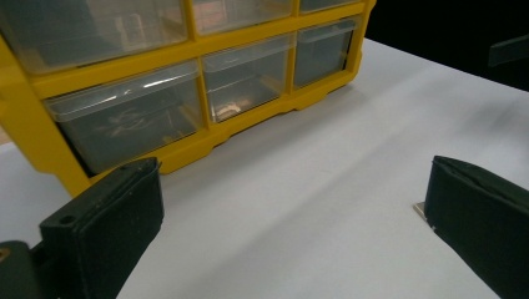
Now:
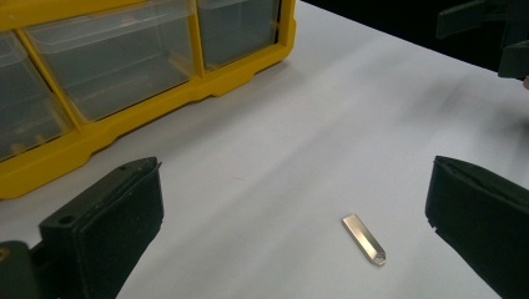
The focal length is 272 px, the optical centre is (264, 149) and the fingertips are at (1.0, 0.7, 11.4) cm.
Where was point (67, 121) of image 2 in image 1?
[201, 122]
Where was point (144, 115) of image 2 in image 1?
[248, 120]
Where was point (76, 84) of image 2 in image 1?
[208, 95]
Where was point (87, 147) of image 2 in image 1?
[211, 142]
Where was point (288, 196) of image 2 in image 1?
[367, 186]
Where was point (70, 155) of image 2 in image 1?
[200, 146]
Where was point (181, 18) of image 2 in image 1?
[284, 49]
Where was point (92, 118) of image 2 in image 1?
[216, 120]
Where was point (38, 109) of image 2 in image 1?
[176, 112]
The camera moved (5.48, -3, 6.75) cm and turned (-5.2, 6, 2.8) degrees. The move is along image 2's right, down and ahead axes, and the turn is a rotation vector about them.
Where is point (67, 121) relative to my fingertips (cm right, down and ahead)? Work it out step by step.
Same point in image 1: (201, 122)
Lens distortion: small
Corrected for the turn = (201, 122) rotated by (5.2, -6, -2.8) degrees = (167, 100)
Disparity in x = 167 - 67 = 100 px
Pixels from centre = 167 - 264 = -97 px
Depth = (focal length * move right - pixels from centre * move ahead) / disparity = (272 * 5.48 - (-97) * 6.75) / 100 = (1490.56 - (-654.75)) / 100 = 2145.31 / 100 = 21.5 cm
Right of the camera ≈ -15.8 cm
Down from the camera ≈ -2.3 cm
Offset = (right, down, depth) - fingertips = (-15.8, -2.3, 21.5) - (1.0, 0.7, 11.4) = (-16.8, -3.0, 10.1) cm
Would the fingertips close on that exact spot? no
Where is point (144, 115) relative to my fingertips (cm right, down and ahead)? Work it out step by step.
Same point in image 1: (248, 120)
Lens distortion: small
Corrected for the turn = (248, 120) rotated by (5.2, -6, -2.8) degrees = (217, 96)
Disparity in x = 217 - 144 = 73 px
Pixels from centre = 217 - 264 = -47 px
Depth = (focal length * move right - pixels from centre * move ahead) / disparity = (272 * 5.48 - (-47) * 6.75) / 73 = (1490.56 - (-317.25)) / 73 = 1807.81 / 73 = 24.8 cm
Right of the camera ≈ -11.1 cm
Down from the camera ≈ -3.2 cm
Offset = (right, down, depth) - fingertips = (-11.1, -3.2, 24.8) - (1.0, 0.7, 11.4) = (-12.1, -3.9, 13.4) cm
Would the fingertips close on that exact spot? no
